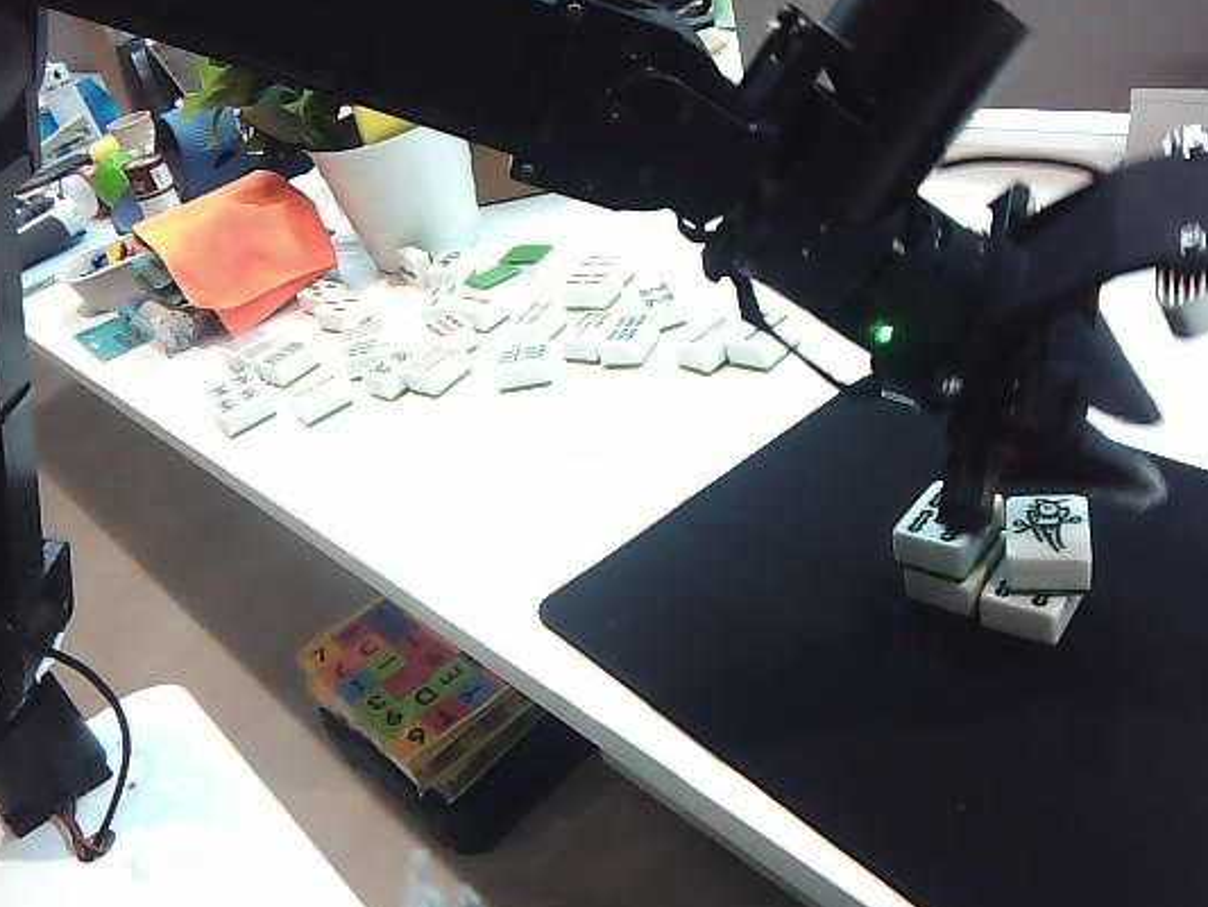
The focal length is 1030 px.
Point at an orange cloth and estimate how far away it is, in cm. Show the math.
Pixel: (248, 239)
Edges: (180, 287), (308, 197)
Size in the image = √((308 - 180)² + (287 - 197)²) = 156 px
Physical size ≈ 15.9 cm
Depth = focal length · physical size / size in the image = 1030 · 15.9 / 156 = 105.0 cm
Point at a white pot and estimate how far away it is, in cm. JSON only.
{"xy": [413, 196], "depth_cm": 99.0}
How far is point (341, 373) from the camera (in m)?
0.896
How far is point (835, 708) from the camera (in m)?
0.460
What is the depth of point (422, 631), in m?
1.467
